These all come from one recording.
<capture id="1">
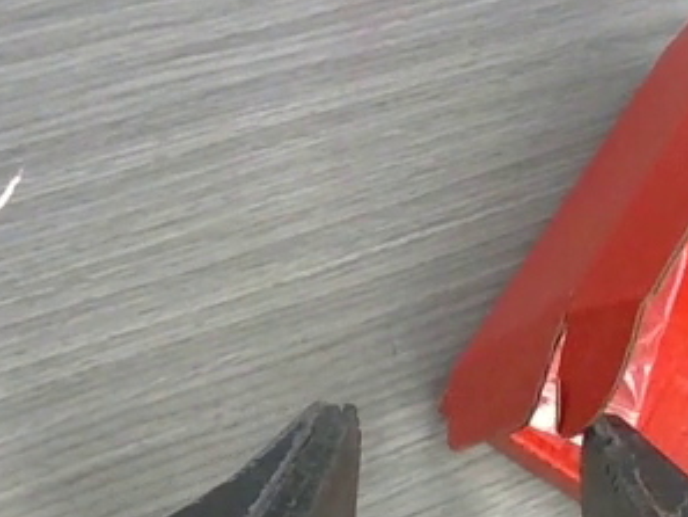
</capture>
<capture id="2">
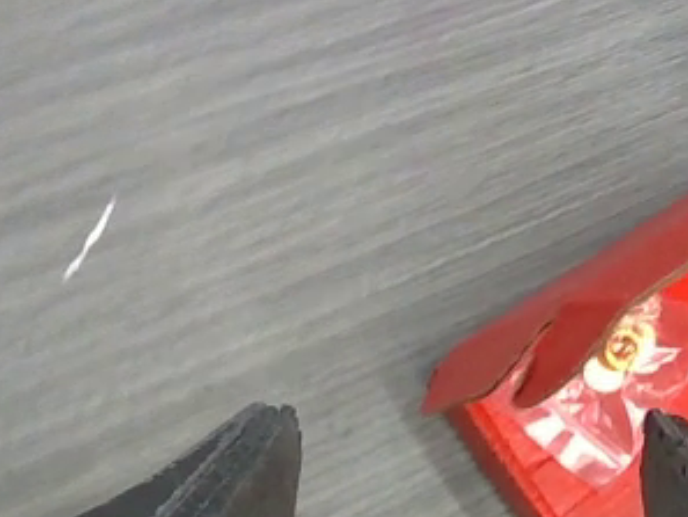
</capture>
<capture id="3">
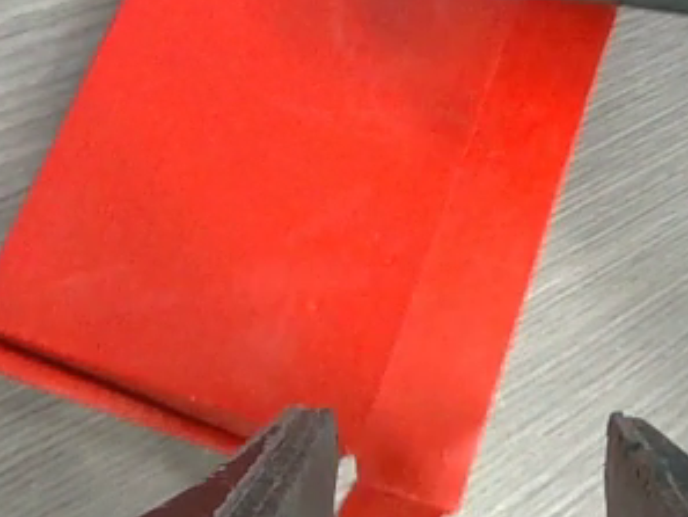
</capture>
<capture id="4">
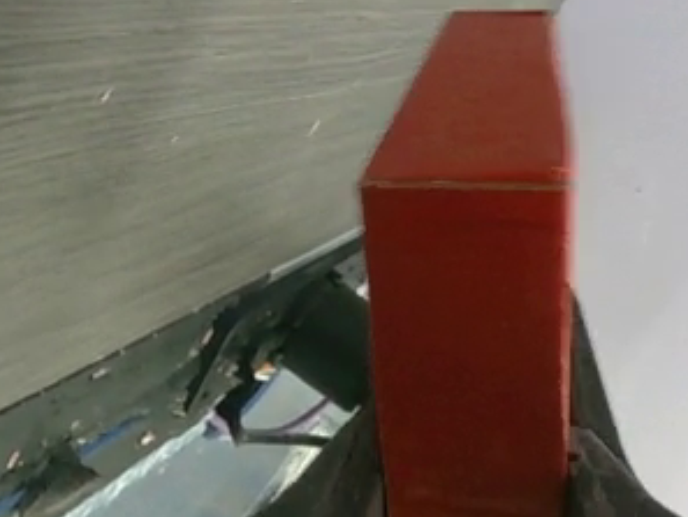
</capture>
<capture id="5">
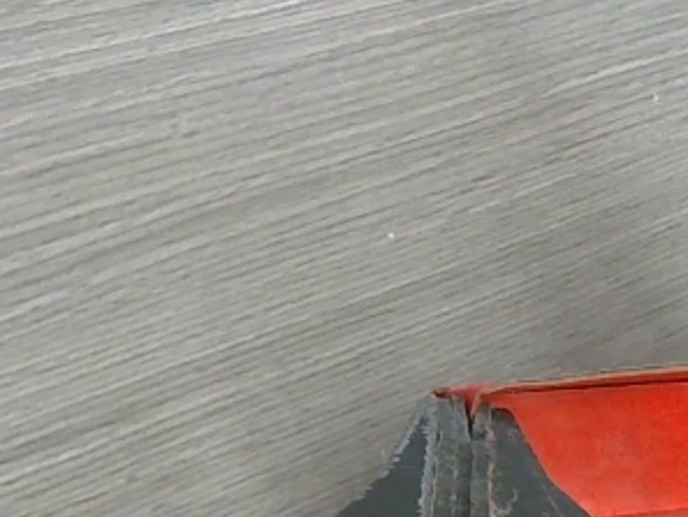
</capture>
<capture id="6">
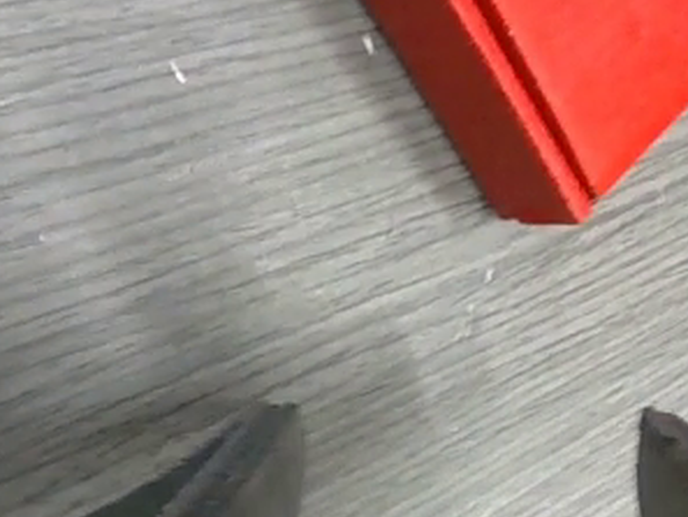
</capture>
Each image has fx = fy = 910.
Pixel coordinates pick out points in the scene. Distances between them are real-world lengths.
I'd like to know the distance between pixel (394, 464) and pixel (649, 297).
0.073 m
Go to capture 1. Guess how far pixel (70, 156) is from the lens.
0.264 m
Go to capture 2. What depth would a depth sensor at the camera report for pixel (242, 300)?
0.256 m
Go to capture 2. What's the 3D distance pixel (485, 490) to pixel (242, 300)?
0.084 m
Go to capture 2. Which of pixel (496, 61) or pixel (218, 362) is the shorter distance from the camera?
Pixel (218, 362)
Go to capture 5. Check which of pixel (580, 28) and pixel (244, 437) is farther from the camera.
Pixel (580, 28)
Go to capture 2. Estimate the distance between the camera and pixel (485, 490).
0.242 m
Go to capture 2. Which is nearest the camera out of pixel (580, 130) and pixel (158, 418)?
Pixel (158, 418)
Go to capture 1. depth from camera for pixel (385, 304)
0.252 m
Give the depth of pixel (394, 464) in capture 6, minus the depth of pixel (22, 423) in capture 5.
-0.048 m
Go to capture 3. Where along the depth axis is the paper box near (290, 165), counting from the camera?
0.198 m
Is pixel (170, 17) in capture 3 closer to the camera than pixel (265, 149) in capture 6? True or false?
False
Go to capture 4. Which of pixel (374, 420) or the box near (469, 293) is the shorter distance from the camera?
The box near (469, 293)
